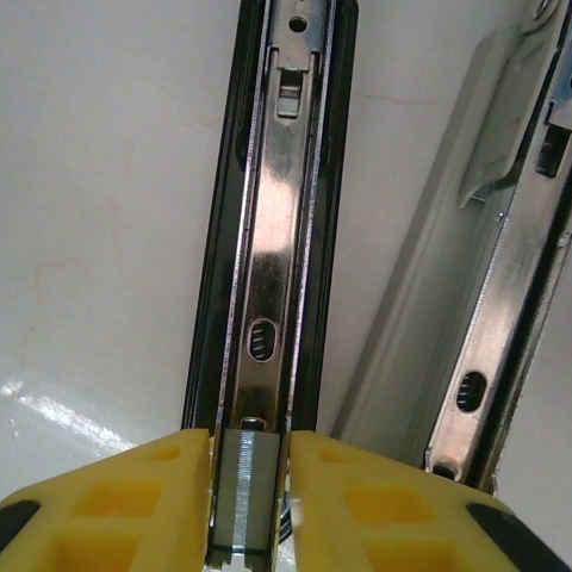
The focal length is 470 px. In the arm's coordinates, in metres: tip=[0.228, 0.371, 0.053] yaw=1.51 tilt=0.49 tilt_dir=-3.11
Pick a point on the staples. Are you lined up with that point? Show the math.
Staples: at (244, 471)
Where the gripper would land: (251, 450)
Gap right in the image ≈ -0.001 m
Gap up in the image ≈ -0.004 m
Image right, in the arm's axes = (cos(yaw), sin(yaw)) = (cos(1.51), sin(1.51)) = (0.061, 0.998)
Image up, in the arm's axes = (-sin(yaw), cos(yaw)) = (-0.998, 0.061)
Move = gap right × image right + gap up × image up = -0.001 × (0.061, 0.998) + (-0.004) × (-0.998, 0.061) = (0.004, -0.001) m
Goal = tip + move = (0.228, 0.371) + (0.004, -0.001) = (0.232, 0.370) m
Distance to move = √(0.004² + (-0.001)²) = 0.004 m
Lined up (within 0.02 m)? 0.004 < 0.02, so yes
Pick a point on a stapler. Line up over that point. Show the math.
Stapler: at (271, 238)
Where the gripper would land: (251, 450)
Gap right in the image ≈ 0.004 m
Gap up in the image ≈ 0.044 m
Image right, in the arm's axes = (cos(yaw), sin(yaw)) = (cos(1.51), sin(1.51)) = (0.061, 0.998)
Image up, in the arm's axes = (-sin(yaw), cos(yaw)) = (-0.998, 0.061)
Move = gap right × image right + gap up × image up = 0.004 × (0.061, 0.998) + 0.044 × (-0.998, 0.061) = (-0.044, 0.007) m
Goal = tip + move = (0.228, 0.371) + (-0.044, 0.007) = (0.184, 0.378) m
Distance to move = √((-0.044)² + 0.007²) = 0.045 m
Lined up before the move (within 0.02 m)? 0.045 ≥ 0.02, so no
